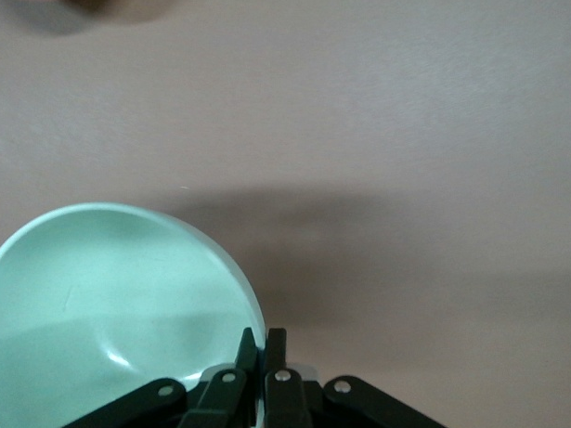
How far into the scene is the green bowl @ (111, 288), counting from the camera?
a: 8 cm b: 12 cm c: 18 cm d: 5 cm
c: 18 cm
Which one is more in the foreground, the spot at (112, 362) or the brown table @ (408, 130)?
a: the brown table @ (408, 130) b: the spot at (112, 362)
b: the spot at (112, 362)
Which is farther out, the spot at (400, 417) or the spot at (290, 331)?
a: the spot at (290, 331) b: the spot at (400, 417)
a: the spot at (290, 331)
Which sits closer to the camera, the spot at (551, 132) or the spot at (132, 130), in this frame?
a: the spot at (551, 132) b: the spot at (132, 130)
a: the spot at (551, 132)
